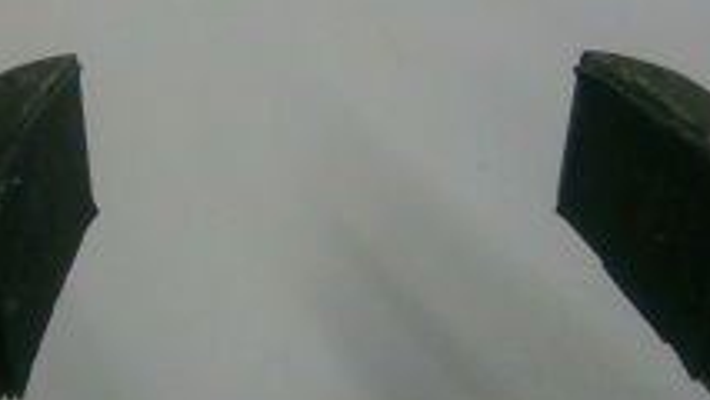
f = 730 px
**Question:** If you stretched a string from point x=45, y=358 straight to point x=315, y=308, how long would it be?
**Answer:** Roughly 6.5 centimeters

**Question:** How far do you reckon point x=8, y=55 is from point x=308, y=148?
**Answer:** Roughly 10.8 centimeters

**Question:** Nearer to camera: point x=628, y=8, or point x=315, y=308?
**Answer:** Point x=315, y=308

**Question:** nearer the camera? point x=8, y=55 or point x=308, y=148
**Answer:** Point x=308, y=148

